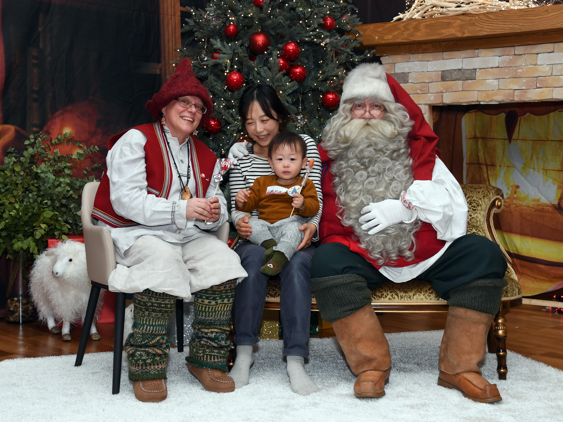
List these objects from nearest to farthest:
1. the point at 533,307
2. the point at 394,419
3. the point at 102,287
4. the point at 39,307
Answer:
the point at 394,419 < the point at 102,287 < the point at 39,307 < the point at 533,307

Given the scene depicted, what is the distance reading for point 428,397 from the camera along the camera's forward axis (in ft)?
7.60

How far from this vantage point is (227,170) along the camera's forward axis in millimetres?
2766

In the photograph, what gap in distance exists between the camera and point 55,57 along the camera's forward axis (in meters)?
3.91

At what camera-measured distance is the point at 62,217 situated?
12.3ft

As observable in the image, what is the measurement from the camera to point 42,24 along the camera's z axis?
151 inches

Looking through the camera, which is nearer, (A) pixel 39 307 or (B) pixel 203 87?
(B) pixel 203 87

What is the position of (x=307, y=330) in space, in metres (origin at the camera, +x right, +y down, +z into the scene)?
(0.12, 0.53, 2.49)

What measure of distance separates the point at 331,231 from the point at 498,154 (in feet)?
7.88

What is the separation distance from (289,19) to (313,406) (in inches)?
101

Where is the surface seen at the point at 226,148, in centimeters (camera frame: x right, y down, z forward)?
(-35, -41, 364)

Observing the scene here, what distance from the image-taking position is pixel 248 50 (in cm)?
379

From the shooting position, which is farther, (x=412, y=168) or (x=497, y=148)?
(x=497, y=148)

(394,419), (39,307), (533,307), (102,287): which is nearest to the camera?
(394,419)

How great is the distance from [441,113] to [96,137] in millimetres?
2742

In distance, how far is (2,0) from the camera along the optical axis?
3674 mm

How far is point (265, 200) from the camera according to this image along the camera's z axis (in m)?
2.76

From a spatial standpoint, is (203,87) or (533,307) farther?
(533,307)

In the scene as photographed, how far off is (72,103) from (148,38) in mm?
809

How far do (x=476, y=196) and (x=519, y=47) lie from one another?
1623 millimetres

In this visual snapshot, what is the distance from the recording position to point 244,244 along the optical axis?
274 centimetres

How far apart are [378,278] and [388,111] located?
83cm

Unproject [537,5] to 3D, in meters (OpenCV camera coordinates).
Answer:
(1.82, -1.47, 4.04)
